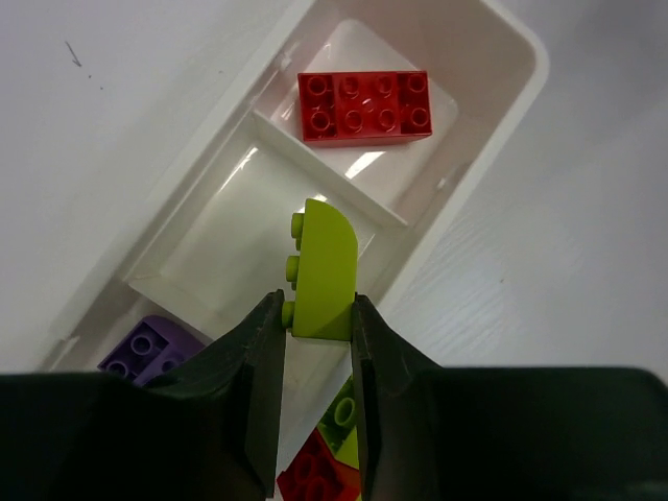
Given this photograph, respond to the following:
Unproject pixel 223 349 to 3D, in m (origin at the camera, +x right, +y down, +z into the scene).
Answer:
(-0.026, 0.022, 0.092)

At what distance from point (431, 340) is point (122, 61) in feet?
0.70

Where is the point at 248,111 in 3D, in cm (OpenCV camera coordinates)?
(-3.6, -5.7, 16.5)

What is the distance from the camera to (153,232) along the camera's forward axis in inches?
6.33

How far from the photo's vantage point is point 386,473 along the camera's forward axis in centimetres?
6.2

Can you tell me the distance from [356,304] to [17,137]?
181 millimetres

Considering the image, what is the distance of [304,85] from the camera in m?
0.19

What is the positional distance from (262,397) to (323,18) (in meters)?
0.19

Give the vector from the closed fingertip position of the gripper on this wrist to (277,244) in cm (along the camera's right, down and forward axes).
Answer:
(-2.4, -2.2, 5.9)

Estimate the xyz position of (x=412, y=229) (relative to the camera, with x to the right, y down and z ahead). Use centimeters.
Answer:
(3.3, -1.0, 18.0)

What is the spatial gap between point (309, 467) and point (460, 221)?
14.7 centimetres

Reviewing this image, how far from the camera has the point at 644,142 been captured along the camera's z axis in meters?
0.25

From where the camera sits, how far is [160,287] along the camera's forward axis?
183 mm

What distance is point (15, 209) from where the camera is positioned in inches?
7.49

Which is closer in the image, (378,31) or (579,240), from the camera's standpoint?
(378,31)

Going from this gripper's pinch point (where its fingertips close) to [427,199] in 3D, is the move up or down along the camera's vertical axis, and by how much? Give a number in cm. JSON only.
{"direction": "up", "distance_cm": 4.2}

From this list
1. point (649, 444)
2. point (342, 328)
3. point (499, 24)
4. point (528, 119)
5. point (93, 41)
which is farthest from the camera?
point (528, 119)

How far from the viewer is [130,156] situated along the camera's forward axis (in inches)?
7.79

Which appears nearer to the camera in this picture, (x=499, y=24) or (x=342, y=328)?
(x=342, y=328)

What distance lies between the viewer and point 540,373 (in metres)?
0.03

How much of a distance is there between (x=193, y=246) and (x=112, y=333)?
55 mm

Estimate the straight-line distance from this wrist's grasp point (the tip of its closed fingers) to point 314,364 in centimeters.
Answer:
4.0

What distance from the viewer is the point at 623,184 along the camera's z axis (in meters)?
0.24

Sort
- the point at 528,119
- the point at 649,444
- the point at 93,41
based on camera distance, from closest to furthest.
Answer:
1. the point at 649,444
2. the point at 93,41
3. the point at 528,119

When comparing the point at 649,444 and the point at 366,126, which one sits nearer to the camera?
the point at 649,444

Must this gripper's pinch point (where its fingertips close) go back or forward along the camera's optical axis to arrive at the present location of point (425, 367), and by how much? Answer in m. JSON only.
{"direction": "back", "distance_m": 0.069}
